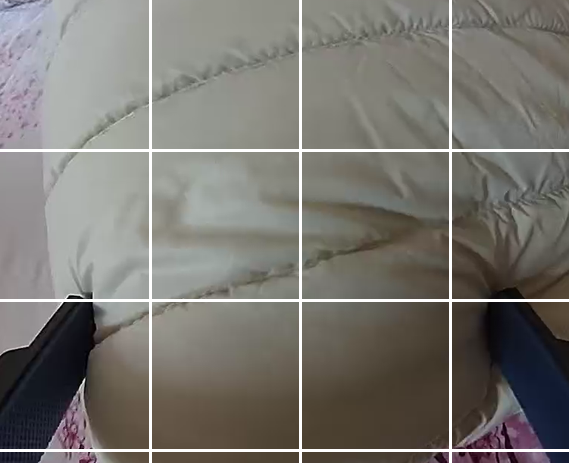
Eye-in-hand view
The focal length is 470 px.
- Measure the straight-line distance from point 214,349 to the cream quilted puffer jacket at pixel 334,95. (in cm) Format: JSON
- {"result_cm": 5.5}
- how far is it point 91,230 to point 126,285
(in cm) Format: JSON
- {"result_cm": 1.6}
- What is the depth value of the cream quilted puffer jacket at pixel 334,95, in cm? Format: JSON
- {"result_cm": 9.0}
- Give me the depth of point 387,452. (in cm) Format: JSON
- {"result_cm": 9.5}
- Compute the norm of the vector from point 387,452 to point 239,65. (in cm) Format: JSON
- {"result_cm": 9.1}
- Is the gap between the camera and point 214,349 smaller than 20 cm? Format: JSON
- {"result": true}
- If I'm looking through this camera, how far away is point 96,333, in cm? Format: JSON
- {"result_cm": 10.1}
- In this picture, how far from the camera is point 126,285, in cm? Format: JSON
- {"result_cm": 9.4}
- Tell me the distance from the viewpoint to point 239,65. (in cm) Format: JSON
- {"result_cm": 9.4}
